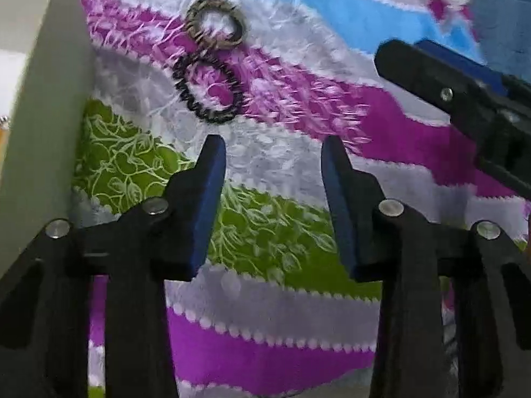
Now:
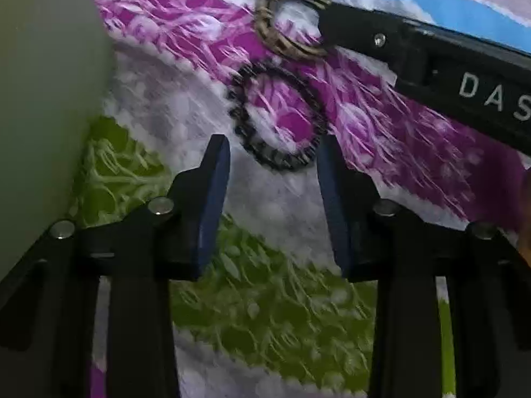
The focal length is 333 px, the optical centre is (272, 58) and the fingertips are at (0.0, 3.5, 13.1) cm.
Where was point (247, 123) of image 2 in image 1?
[188, 93]
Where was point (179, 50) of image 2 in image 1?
[139, 50]
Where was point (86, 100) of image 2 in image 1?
[82, 89]
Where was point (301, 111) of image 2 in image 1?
[224, 84]
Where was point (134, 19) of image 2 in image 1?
[108, 33]
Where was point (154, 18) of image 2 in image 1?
[120, 31]
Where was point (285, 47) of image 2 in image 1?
[209, 43]
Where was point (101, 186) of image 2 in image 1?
[98, 143]
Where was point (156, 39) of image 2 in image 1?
[124, 45]
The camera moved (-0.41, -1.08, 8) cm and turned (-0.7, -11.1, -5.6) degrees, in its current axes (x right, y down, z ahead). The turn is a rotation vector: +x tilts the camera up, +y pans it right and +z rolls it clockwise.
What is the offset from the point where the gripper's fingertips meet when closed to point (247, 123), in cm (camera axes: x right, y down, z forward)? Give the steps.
In image 1: (188, 93)
Lens distortion: small
With the camera's turn undone = (188, 93) rotated by (0.7, 11.1, 5.6) degrees = (251, 83)
Disparity in y = 83 − 123 = -40 px
Pixels from centre = 83 − 58 = 25 px
Depth = (focal length × move down − pixels from centre × move ahead) / disparity = (333 × (-1.08) − 25 × 8) / (-40) = (-359.64 − 200) / (-40) = -559.64 / (-40) = 14.0 cm
Right of the camera = (x − centre x) × depth / focal length = (247 − 272) × 14.0 / 333 = -1.1 cm
Down from the camera = (y − centre y) × depth / focal length = (123 − 58) × 14.0 / 333 = 2.7 cm
Offset = (right, down, depth) − fingertips = (-1.1, 2.7, 14.0) − (0.0, 3.5, 13.1) = (-1.1, -0.8, 0.9) cm
Between the fingers? maybe
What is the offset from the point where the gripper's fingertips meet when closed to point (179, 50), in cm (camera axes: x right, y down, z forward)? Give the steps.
In image 1: (139, 50)
Lens distortion: too large to triangulate
Depth by eye ≈ 14.3 cm
Right of the camera = (x − centre x) × depth / focal length = (179 − 272) × 14.3 / 333 = -4.0 cm
Down from the camera = (y − centre y) × depth / focal length = (50 − 58) × 14.3 / 333 = -0.3 cm
Offset = (right, down, depth) − fingertips = (-4.0, -0.3, 14.3) − (0.0, 3.5, 13.1) = (-4.0, -3.8, 1.2) cm
Between the fingers? no
